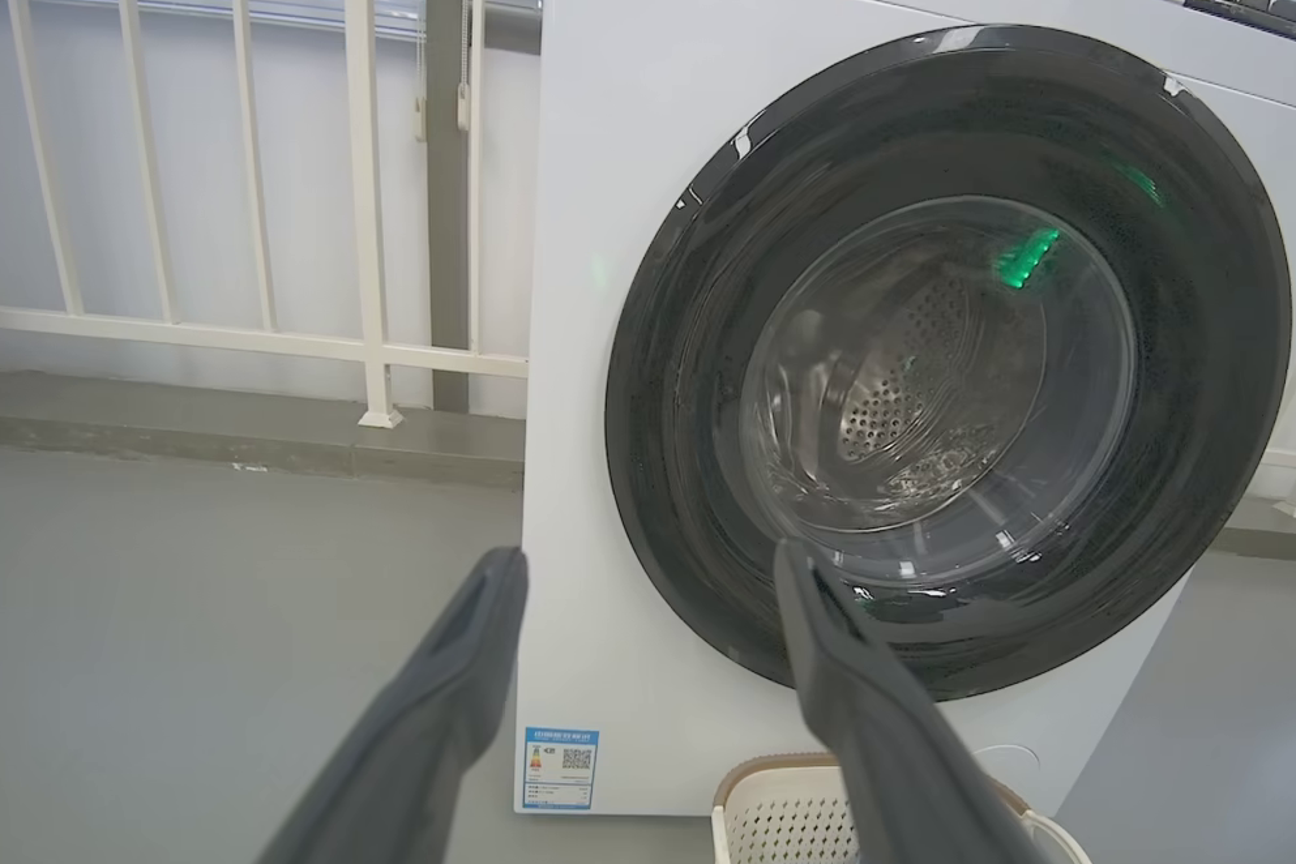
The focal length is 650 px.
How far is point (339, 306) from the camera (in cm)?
114.2
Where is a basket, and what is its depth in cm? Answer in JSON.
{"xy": [783, 826], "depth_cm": 56.8}
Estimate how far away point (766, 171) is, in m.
0.358
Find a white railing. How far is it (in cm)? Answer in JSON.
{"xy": [332, 350], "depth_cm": 113.4}
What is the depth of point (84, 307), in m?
1.105
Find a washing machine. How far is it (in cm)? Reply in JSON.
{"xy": [946, 223], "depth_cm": 41.5}
